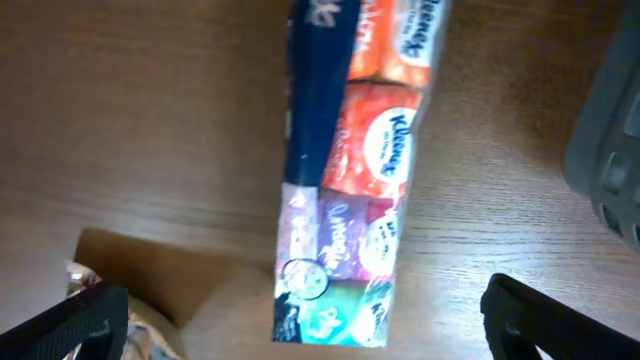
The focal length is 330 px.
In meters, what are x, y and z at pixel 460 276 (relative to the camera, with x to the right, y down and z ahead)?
(0.109, 0.075, 0.251)

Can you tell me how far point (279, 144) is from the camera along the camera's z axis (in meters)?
0.214

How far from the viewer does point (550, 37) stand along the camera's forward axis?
19.2 cm

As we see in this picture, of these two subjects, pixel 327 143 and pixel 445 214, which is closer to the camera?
pixel 327 143

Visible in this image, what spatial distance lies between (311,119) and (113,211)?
0.172 m

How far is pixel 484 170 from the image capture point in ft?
0.725

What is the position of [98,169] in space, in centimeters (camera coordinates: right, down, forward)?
(-15.1, -0.8, 21.9)

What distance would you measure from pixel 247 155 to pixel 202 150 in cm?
3.0

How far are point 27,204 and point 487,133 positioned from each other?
12.65 inches

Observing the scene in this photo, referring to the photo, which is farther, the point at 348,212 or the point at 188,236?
the point at 188,236

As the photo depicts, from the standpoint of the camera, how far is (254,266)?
24.7 cm

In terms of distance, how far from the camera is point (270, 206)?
22.9cm

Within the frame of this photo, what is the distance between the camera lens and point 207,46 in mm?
193

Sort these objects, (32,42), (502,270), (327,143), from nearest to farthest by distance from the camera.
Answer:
(327,143) → (32,42) → (502,270)

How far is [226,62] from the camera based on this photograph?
0.196m

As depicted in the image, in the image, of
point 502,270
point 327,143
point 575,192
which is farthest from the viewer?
point 502,270

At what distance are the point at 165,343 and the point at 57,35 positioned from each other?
20.2cm

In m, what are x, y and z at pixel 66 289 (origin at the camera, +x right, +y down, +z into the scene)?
(-0.200, 0.086, 0.253)

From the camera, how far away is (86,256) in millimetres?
243

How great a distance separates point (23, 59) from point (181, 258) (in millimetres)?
159

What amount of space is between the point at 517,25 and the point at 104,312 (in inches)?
9.37

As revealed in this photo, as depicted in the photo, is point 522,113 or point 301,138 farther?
point 522,113

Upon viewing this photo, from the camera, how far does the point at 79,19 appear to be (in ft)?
0.614
